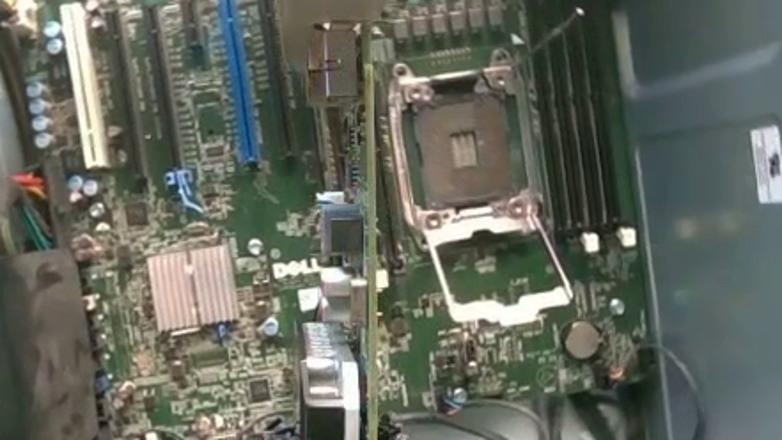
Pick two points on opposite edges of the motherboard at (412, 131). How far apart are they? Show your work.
Physical size ≈ 30.9 cm
Edge pixels: (62, 177), (621, 105)
Size in the image = √((621 − 62)² + (177 − 105)²) = 564 px
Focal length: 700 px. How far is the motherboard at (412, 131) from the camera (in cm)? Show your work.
Depth = focal length × physical size / size in the image = 700 × 30.9 / 564 = 38.4 cm
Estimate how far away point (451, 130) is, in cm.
38.1
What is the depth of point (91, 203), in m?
0.380
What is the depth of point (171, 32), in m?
0.378
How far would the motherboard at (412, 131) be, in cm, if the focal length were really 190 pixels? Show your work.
Depth = focal length × physical size / size in the image = 190 × 30.9 / 564 = 10.4 cm
